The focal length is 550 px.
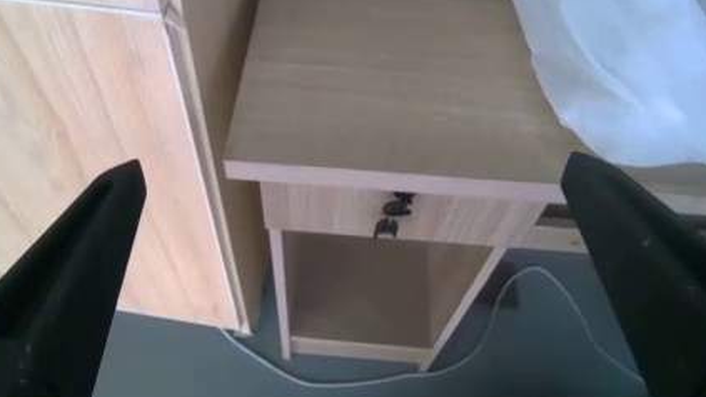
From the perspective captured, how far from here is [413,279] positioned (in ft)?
3.535

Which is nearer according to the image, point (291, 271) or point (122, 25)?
point (122, 25)

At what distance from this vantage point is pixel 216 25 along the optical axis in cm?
54.7

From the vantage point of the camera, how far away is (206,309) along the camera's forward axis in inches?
37.49

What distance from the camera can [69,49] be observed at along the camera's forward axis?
471 millimetres

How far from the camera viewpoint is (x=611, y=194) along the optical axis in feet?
0.395

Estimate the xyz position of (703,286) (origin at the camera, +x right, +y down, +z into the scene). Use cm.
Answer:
(5.7, 1.4, 9.8)

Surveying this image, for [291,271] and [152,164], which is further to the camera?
[291,271]

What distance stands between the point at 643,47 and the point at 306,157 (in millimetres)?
295

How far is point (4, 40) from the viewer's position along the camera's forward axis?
469 millimetres

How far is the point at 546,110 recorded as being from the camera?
0.554 meters

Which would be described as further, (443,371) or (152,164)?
(443,371)

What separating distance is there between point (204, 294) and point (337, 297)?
25.8 centimetres

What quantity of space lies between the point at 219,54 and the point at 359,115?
0.165 m

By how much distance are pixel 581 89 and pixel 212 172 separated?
380 mm

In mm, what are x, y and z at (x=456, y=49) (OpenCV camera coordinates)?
(105, -155, 595)

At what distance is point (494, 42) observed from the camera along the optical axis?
607 mm
